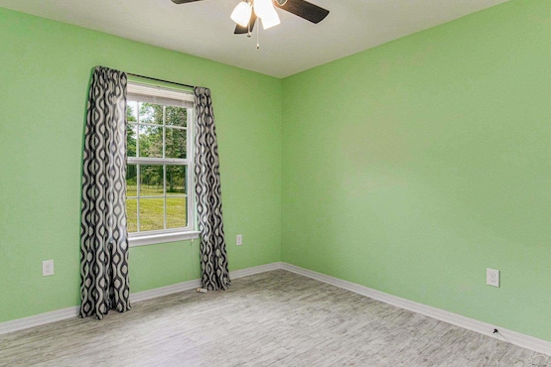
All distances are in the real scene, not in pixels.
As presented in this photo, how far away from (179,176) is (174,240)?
2.26 ft

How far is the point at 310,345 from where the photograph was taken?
2.39 metres

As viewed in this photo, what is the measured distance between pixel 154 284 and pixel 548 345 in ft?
10.5

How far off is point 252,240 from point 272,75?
212cm

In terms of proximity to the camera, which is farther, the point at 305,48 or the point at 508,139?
the point at 305,48

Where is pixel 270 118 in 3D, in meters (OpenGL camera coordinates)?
(-0.07, 0.85, -4.28)

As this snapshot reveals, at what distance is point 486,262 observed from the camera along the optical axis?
2609 mm

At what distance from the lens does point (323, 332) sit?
259 cm

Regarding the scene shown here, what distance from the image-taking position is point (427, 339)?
2.50m

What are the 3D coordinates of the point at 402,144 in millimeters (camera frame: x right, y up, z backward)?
(1184, 368, -3128)

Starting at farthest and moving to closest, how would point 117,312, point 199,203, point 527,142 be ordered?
point 199,203 > point 117,312 > point 527,142

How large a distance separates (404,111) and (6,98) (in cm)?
334

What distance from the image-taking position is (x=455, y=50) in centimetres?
276

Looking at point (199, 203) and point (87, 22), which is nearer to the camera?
point (87, 22)

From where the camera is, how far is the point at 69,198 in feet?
9.10

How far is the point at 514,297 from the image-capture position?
2480 mm

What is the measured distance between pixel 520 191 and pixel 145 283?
10.7 ft

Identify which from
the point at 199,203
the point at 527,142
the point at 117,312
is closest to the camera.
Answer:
the point at 527,142

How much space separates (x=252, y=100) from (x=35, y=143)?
92.0 inches

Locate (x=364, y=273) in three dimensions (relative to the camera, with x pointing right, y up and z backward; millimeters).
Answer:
(909, -918, -3433)

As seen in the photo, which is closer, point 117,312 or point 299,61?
point 117,312

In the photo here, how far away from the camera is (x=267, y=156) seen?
4.25 meters

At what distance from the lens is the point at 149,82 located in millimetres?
3211
